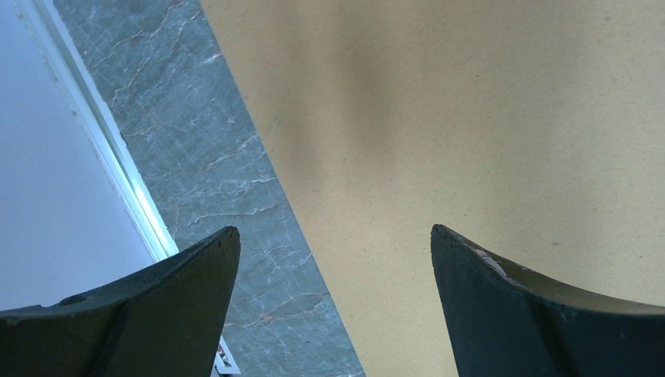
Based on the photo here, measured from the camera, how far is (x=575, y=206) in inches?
7.40

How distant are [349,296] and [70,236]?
0.231m

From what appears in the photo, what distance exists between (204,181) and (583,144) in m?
0.229

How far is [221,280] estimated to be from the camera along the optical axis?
0.124 metres

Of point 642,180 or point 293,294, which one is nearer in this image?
point 642,180

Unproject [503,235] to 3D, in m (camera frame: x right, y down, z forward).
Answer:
(0.100, 0.028, 0.204)

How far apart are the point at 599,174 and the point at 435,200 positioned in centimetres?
8.5

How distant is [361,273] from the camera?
237mm

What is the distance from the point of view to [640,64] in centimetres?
15.5

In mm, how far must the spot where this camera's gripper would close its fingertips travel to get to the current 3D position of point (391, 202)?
71

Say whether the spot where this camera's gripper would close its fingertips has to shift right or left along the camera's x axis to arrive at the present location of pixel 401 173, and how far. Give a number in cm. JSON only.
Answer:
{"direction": "right", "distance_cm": 4.0}

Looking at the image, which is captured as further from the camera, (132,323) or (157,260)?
(157,260)

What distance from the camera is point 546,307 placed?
66 mm

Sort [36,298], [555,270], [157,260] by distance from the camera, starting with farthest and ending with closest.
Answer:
[157,260] → [36,298] → [555,270]

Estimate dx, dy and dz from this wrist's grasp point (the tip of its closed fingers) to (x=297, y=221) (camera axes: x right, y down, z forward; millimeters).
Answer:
(-26, 3, 84)

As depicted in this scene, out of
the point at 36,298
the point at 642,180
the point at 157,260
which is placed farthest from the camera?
the point at 157,260

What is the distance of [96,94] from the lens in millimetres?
224

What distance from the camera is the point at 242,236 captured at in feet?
0.817

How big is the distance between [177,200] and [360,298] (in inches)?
5.96

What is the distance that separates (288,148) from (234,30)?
71mm

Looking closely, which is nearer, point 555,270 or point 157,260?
point 555,270

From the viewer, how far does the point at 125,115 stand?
0.226m

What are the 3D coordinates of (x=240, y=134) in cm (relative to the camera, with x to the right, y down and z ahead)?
(-6.2, -3.5, 21.5)

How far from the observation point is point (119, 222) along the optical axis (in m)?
0.317

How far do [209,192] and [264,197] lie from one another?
4.1 cm

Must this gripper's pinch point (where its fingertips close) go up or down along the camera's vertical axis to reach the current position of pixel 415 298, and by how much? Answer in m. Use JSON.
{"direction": "down", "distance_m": 0.058}

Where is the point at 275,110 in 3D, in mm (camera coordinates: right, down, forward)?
(-37, -46, 199)
